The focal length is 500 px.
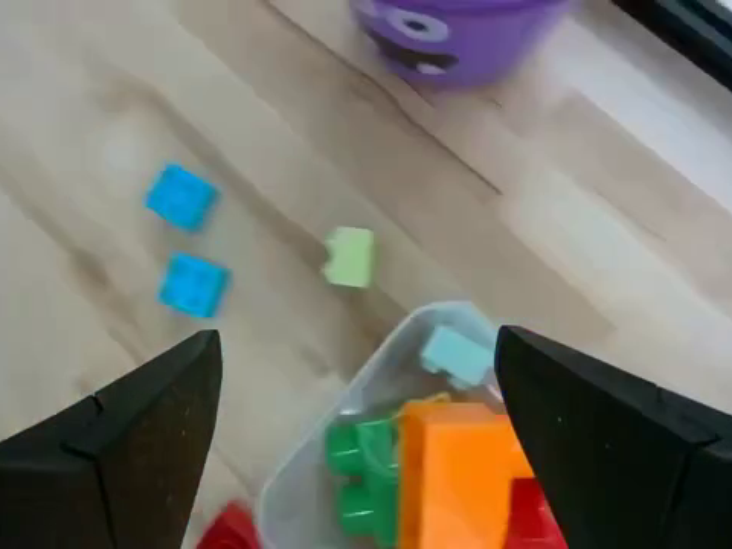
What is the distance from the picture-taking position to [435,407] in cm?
22.7

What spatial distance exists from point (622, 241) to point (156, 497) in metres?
0.29

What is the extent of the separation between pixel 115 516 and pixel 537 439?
7.1 centimetres

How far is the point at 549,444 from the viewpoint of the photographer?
89 mm

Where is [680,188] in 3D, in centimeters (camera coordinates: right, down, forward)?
(17.6, -4.8, 29.2)

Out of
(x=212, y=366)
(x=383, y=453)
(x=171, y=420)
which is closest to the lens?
(x=171, y=420)

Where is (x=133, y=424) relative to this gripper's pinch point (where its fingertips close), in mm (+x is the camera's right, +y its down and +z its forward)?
(-32, 1, -47)

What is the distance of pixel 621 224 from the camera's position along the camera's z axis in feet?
0.96

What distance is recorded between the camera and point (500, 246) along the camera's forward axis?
0.30 m

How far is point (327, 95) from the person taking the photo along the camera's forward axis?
1.026 feet

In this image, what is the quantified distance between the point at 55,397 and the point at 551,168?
34.2 centimetres

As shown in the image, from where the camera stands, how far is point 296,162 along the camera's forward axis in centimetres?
31.0

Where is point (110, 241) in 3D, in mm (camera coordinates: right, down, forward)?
(-169, -22, 314)

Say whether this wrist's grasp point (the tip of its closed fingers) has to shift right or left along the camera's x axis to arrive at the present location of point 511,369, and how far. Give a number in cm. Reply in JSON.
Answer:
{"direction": "right", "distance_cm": 2.8}

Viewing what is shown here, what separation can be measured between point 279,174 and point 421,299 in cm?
11.8

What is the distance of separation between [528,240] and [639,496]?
23.8cm

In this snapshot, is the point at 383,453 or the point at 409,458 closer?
the point at 409,458

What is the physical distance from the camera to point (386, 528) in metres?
0.25

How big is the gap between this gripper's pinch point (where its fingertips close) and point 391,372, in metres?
0.19

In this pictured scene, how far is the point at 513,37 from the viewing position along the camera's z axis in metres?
0.23

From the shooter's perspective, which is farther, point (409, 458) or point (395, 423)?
point (395, 423)

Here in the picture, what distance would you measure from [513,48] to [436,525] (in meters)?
0.22

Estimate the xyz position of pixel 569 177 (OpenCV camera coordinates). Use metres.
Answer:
(0.117, -0.056, 0.297)

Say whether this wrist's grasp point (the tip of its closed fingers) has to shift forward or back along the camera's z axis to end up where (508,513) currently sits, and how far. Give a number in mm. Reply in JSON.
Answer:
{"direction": "forward", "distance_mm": 103}

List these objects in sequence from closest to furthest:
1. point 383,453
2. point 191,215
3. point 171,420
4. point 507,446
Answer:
point 171,420 → point 507,446 → point 383,453 → point 191,215

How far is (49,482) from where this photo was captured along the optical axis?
0.153 feet
